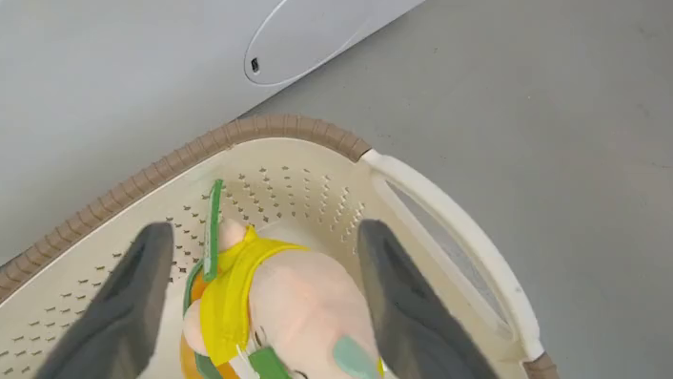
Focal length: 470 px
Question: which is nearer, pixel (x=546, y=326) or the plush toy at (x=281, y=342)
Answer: plush toy at (x=281, y=342)

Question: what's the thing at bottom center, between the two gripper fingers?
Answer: a plush toy

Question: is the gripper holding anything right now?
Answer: no, doesn't look like it

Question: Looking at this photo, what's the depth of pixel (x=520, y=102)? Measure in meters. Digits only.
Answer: 0.41

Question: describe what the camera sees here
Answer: An open gripper is over a cream laundry-style basket with a brown rim and a pink and yellow plush toy inside, on a grey floor next to a white appliance-like panel.

